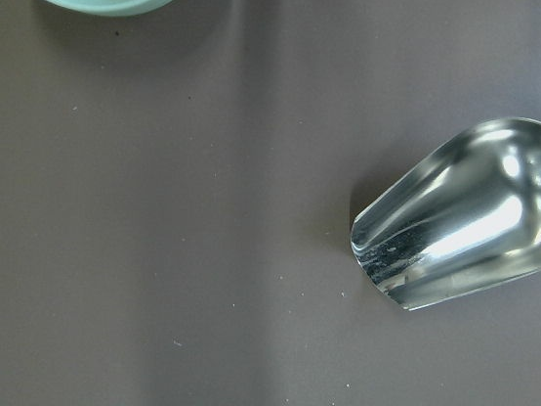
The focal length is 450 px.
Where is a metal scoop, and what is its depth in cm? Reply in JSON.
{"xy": [478, 211], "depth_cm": 28.4}
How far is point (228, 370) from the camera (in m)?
0.309
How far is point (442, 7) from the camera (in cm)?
30.6
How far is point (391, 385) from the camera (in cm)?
31.0
